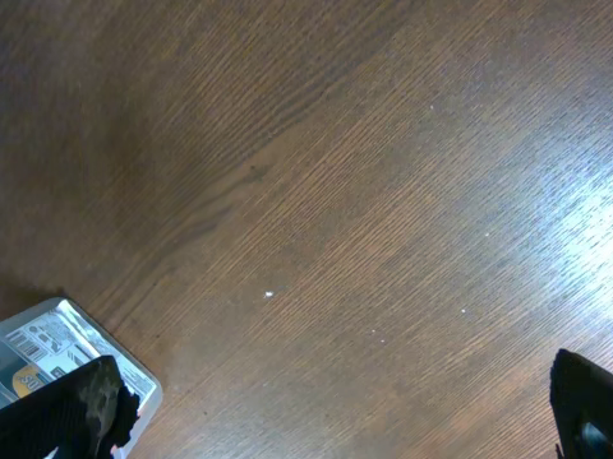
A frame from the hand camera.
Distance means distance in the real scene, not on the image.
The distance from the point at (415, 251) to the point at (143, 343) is 211 millimeters.
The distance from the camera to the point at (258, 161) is 271 millimeters.
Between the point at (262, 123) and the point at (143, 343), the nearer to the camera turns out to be the point at (262, 123).
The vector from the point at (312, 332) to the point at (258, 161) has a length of 126 millimeters.
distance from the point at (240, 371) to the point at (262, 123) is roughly 181 millimeters
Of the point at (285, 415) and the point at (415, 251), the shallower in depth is the point at (415, 251).
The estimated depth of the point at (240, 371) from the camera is 311 millimeters.
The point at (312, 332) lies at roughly 297 millimeters from the camera.
